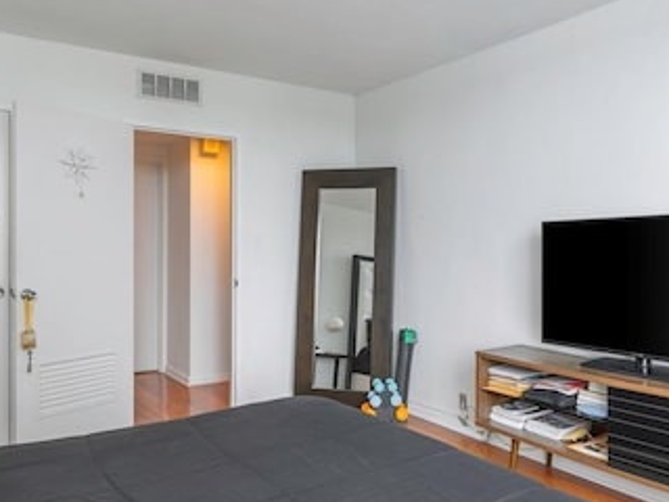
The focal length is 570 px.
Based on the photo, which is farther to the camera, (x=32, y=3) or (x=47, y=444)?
(x=32, y=3)

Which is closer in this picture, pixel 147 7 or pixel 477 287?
pixel 147 7

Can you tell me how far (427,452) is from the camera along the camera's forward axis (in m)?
1.85

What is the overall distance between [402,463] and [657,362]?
1.69 metres

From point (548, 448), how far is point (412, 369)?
1618 mm

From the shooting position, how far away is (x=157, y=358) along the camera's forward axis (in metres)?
6.14

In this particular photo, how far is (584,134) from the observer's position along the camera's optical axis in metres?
3.15

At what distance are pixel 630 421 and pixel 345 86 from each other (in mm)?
3343

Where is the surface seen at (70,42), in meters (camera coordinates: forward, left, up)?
(3.78, 1.69, 1.33)

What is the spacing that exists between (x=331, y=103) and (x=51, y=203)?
238 centimetres

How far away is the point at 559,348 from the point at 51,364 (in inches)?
121

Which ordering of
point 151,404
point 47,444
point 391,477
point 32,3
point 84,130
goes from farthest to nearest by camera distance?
point 151,404
point 84,130
point 32,3
point 47,444
point 391,477

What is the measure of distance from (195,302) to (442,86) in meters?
3.06

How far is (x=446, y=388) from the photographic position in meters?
4.05

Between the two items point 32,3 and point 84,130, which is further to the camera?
point 84,130

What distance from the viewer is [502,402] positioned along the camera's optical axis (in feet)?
10.6

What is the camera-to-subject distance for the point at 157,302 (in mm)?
6179

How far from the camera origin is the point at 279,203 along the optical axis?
4.65m

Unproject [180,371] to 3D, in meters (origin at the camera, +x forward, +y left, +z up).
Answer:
(5.74, 1.52, -1.21)

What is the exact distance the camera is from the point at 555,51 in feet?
10.9

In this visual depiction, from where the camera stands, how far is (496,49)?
370cm

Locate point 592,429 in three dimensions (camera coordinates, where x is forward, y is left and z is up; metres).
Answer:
(2.87, -1.34, -0.93)

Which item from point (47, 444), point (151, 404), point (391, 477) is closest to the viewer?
point (391, 477)
